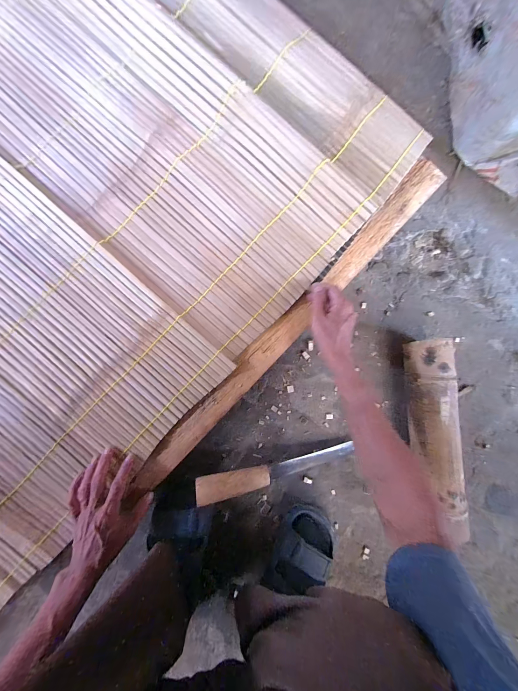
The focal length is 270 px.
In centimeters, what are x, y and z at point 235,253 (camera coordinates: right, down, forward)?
(-4.1, -16.2, 47.7)

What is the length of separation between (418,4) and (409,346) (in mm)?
723

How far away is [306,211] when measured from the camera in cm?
46.8

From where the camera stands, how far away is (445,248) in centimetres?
55.5

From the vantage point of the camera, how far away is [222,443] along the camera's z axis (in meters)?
0.52

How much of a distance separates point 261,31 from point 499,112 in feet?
1.39

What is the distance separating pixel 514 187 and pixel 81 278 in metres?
0.84

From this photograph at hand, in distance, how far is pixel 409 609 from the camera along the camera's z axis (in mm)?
241

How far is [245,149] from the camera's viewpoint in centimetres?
46.2

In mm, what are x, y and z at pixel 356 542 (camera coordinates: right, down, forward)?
(187, 380, 521)

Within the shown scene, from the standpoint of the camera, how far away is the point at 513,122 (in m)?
0.46

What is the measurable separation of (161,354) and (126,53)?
1.646 ft

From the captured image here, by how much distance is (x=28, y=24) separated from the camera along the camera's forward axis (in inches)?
17.66

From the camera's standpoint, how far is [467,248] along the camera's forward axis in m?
0.55

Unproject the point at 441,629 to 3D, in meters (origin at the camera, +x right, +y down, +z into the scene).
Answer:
(0.148, 0.230, 0.219)

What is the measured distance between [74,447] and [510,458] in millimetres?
806

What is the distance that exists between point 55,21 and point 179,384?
0.64 metres

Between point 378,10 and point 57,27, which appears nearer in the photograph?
point 57,27

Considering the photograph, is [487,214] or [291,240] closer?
[291,240]

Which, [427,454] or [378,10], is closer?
[427,454]

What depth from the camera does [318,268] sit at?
0.47 metres
